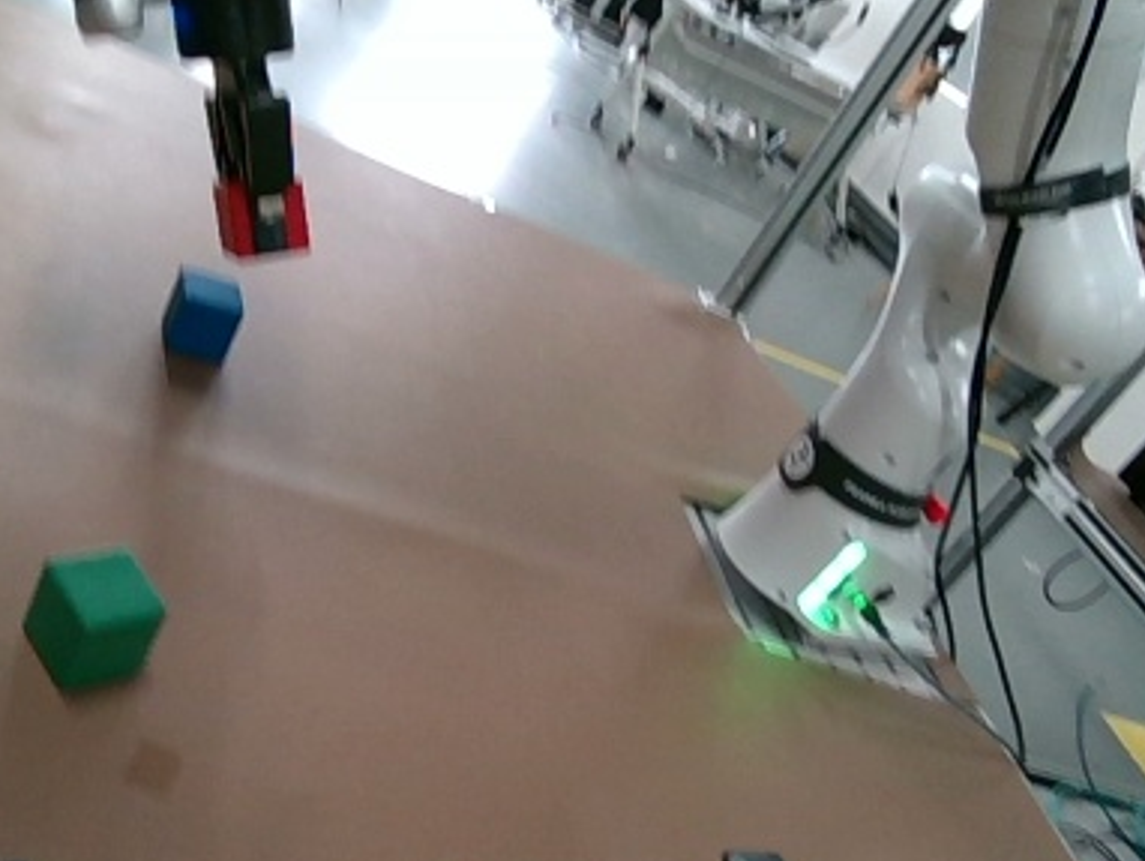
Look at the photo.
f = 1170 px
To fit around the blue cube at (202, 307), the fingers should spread six centimetres.
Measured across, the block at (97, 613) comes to eight centimetres.
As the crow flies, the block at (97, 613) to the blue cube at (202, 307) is thirty-seven centimetres.
